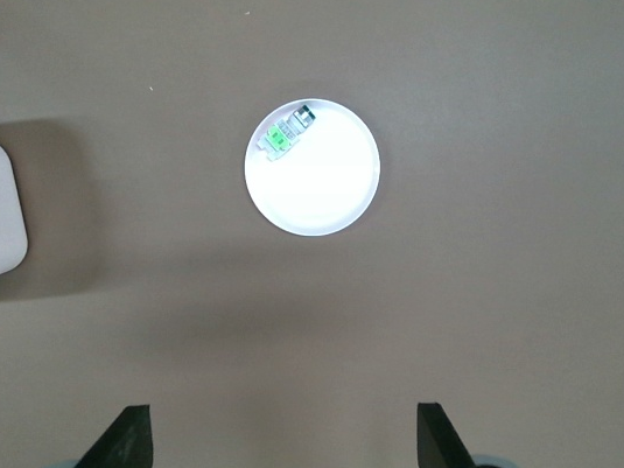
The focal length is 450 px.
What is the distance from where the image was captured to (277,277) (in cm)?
66.1

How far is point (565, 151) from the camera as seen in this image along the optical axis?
617mm

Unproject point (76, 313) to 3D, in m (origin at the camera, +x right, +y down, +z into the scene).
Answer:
(-0.360, 0.121, 0.684)

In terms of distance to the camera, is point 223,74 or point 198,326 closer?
point 223,74

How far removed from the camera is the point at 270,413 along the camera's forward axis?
2.263ft

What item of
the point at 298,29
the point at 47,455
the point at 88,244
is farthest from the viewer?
the point at 47,455

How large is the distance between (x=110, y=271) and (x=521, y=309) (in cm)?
61.0

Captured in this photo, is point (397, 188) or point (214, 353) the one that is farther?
point (214, 353)

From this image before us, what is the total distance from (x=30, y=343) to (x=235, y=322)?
326 mm

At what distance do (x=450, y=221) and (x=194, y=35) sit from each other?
1.436ft

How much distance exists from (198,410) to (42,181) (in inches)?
16.34

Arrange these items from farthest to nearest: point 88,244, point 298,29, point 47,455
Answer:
point 47,455, point 88,244, point 298,29

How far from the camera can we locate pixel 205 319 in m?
0.675

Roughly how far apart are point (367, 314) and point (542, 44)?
437 mm

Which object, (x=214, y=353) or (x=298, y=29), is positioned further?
(x=214, y=353)

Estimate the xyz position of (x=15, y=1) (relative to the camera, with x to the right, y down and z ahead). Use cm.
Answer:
(-40.8, -32.0, 62.8)

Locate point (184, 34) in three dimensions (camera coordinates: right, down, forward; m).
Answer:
(-0.174, -0.273, 0.622)

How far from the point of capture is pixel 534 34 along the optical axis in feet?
1.967

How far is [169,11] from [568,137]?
1.871 ft

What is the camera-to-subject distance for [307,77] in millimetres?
622

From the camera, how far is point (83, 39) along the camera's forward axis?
2.068ft

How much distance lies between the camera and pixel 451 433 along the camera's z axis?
123 mm

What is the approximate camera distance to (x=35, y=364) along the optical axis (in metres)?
0.699
